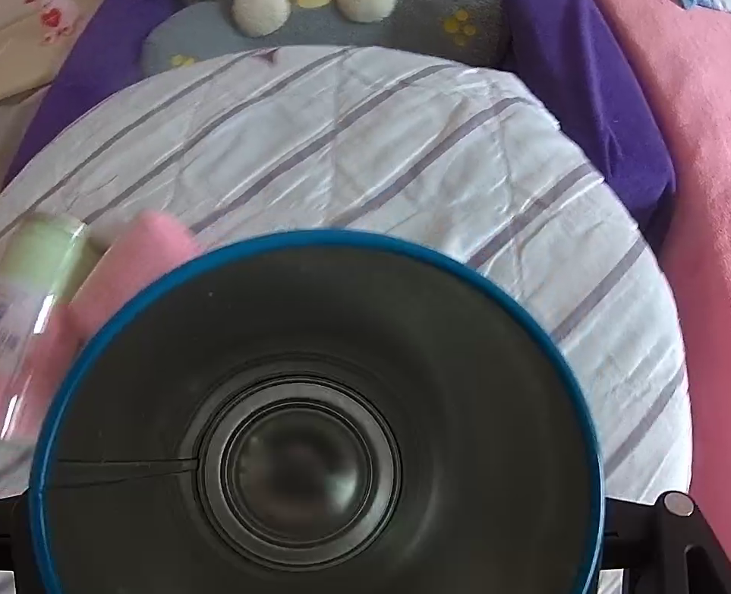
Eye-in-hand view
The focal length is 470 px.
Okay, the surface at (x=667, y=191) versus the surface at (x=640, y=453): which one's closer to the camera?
surface at (x=640, y=453)

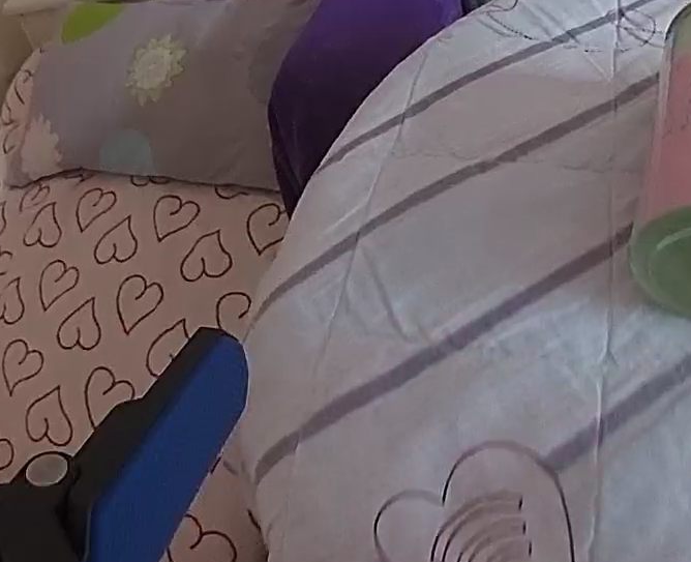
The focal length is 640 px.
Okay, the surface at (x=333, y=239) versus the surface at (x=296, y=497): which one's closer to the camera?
surface at (x=296, y=497)

